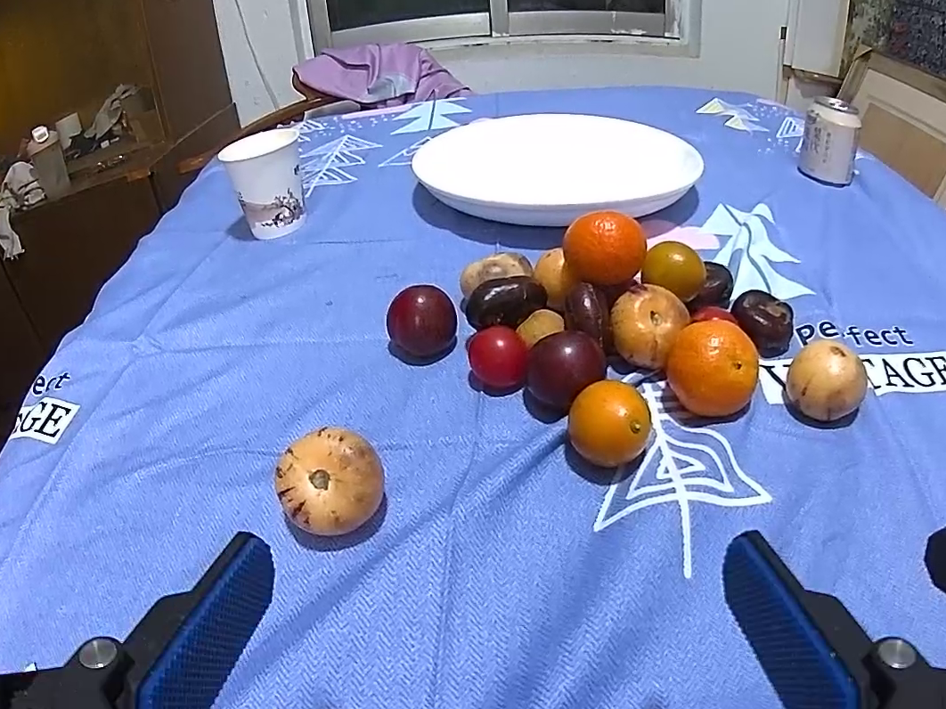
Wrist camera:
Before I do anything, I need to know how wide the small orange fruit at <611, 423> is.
3.6cm
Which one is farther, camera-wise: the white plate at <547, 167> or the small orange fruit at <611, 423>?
the white plate
